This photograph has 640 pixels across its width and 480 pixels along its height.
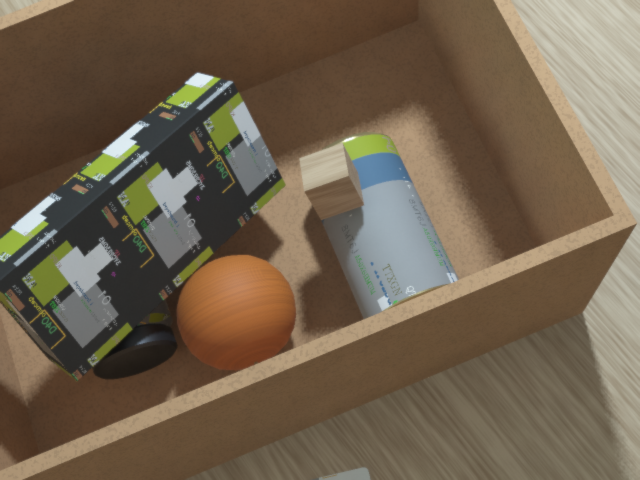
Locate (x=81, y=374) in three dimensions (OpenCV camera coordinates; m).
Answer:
(-0.142, 0.080, 0.558)

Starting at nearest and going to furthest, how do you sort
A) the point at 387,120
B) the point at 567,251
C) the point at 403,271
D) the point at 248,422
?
the point at 567,251 < the point at 248,422 < the point at 403,271 < the point at 387,120

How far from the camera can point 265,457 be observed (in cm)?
61.3

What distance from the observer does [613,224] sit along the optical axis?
1.525ft

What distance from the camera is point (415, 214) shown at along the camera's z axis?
1.950 feet

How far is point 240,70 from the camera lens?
67.6 cm

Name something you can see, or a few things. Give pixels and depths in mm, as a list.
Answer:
- box [135,223]: 555 mm

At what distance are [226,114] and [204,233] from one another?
0.250 feet

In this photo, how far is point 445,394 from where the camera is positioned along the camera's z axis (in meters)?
0.615

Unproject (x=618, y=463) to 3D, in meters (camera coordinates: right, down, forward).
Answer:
(0.188, 0.141, 0.589)

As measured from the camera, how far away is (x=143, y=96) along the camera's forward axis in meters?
0.659

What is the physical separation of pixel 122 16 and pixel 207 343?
0.207 meters

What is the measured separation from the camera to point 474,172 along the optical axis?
0.661 metres

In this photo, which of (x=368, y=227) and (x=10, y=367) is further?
(x=10, y=367)

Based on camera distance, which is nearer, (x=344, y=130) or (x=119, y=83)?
(x=119, y=83)

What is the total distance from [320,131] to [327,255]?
0.316 feet

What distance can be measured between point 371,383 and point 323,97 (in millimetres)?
233

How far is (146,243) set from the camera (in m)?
0.564
